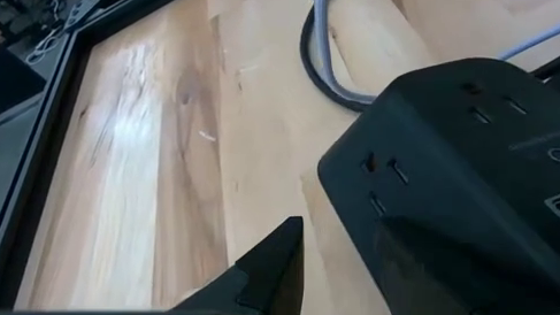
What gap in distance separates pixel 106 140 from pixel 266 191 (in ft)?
0.55

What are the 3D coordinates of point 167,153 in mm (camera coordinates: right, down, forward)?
(-76, -2, 258)

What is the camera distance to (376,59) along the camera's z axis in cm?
22.2

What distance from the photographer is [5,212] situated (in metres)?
0.27

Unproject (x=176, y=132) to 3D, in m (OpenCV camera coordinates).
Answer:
(-0.072, -0.017, 0.268)

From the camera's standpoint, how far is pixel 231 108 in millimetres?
256

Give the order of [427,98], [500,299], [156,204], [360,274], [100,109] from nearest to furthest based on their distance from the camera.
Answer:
[500,299] → [427,98] → [360,274] → [156,204] → [100,109]

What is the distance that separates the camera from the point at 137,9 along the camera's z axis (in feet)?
1.36

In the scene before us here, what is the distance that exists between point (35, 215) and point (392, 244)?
0.918ft

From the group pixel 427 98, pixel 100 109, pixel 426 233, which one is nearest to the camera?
pixel 426 233

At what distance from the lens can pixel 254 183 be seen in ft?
0.68

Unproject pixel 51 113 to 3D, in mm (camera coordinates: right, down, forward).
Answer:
(-198, -38, 338)

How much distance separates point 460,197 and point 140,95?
11.38 inches

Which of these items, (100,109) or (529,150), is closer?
(529,150)

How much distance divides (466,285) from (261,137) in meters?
0.17

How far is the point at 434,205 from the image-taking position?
0.316ft

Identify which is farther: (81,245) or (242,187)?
(81,245)

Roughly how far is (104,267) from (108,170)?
8.1cm

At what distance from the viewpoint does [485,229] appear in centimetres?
8.2

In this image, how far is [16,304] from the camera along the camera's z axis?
0.774 feet

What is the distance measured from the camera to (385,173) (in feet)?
0.38

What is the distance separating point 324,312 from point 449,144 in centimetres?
9.0

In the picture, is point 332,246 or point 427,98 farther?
point 332,246
